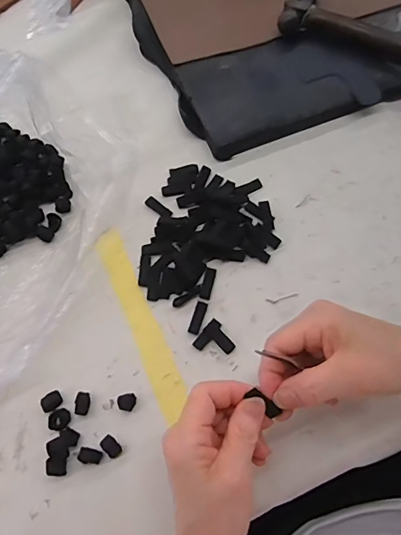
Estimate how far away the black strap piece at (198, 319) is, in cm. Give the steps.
Endpoints: (203, 301), (192, 334)
Physical size ≈ 3.0 cm
Apparent size = √((203 − 192)² + (334 − 301)²) = 35 px
Focal length ≈ 420 px
Distance = focal length × physical size / apparent size = 420 × 3.0 / 35 = 36.0 cm
